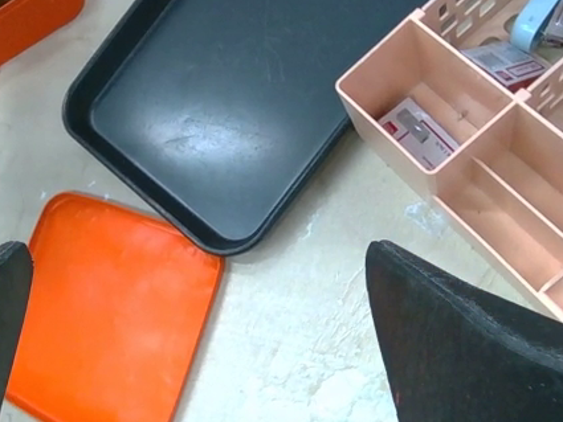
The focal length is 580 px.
Suppose the arm on whichever side of the frame is closer handles the orange lid. Is that the right-side arm?
Answer: No.
Suppose the orange lid and a cup placed at the exact middle of the image trade positions. Which way does the cup travel, left or right?
Answer: Left.
